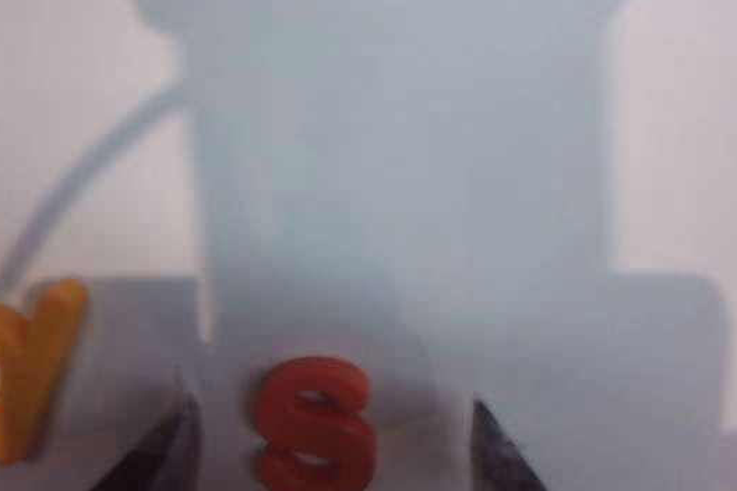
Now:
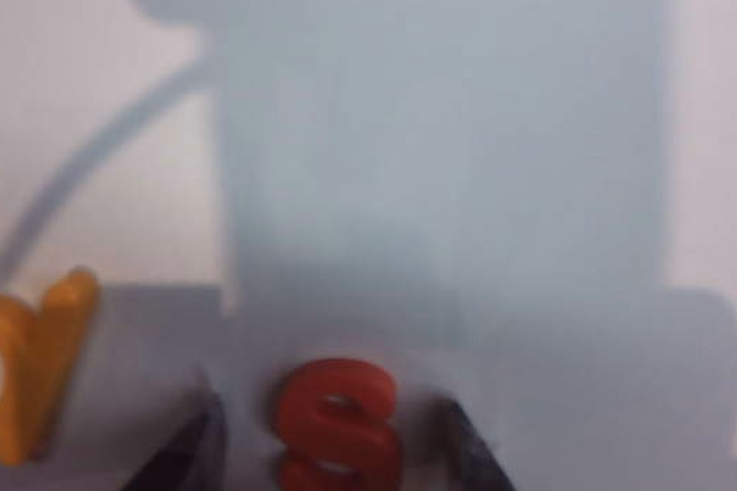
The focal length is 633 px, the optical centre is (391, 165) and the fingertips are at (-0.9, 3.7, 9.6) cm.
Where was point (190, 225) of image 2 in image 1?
[172, 235]
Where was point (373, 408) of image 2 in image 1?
[347, 401]
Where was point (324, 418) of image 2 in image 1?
[301, 413]
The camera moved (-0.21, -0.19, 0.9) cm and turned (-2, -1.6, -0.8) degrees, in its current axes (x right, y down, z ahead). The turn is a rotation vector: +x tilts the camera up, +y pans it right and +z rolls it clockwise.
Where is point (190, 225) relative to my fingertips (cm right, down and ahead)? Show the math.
Same point in image 1: (172, 235)
Lens distortion: small
With the camera's turn undone = (172, 235) rotated by (2, 1.6, 0.8) degrees = (191, 209)
Parallax in y = 209 - 225 = -16 px
Pixels from centre = 209 - 165 = 44 px
Depth = (focal length × move down - pixels from centre × move ahead) / parallax = (633 × (-0.19) - 44 × 0.9) / (-16) = (-120.27 - 39.6) / (-16) = -159.87 / (-16) = 10.0 cm
Right of the camera = (x - centre x) × depth / focal length = (190 - 391) × 10.0 / 633 = -3.2 cm
Down from the camera = (y - centre y) × depth / focal length = (225 - 165) × 10.0 / 633 = 0.9 cm
From the fingertips = (right, down, depth) - fingertips = (-3.2, 0.9, 10.0) - (-0.9, 3.7, 9.6) = (-2.3, -2.8, 0.4) cm
Is that point where the fingertips would close? no
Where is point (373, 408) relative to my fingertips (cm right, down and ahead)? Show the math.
Same point in image 1: (347, 401)
Lens distortion: small
With the camera's turn undone = (347, 401) rotated by (2, 1.6, 0.8) degrees = (362, 375)
Parallax in y = 375 - 408 = -33 px
Pixels from centre = 375 - 165 = 210 px
Depth = (focal length × move down - pixels from centre × move ahead) / parallax = (633 × (-0.19) - 210 × 0.9) / (-33) = (-120.27 - 189) / (-33) = -309.27 / (-33) = 9.4 cm
Right of the camera = (x - centre x) × depth / focal length = (373 - 391) × 9.4 / 633 = -0.3 cm
Down from the camera = (y - centre y) × depth / focal length = (408 - 165) × 9.4 / 633 = 3.6 cm
From the fingertips = (right, down, depth) - fingertips = (-0.3, 3.6, 9.4) - (-0.9, 3.7, 9.6) = (0.6, -0.1, -0.2) cm
Is that point where the fingertips would close? yes
